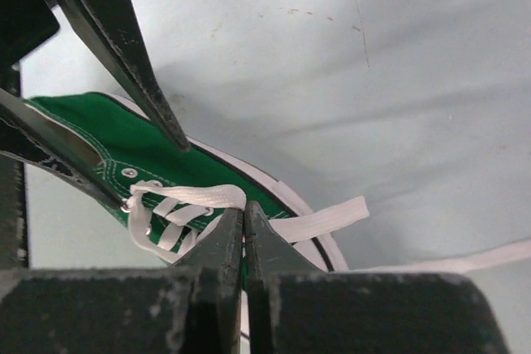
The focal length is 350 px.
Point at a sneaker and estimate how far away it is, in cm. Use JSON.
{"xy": [178, 187], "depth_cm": 20.4}
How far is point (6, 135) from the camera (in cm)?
11.6
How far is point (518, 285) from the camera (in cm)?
19.4
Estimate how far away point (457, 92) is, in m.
0.211
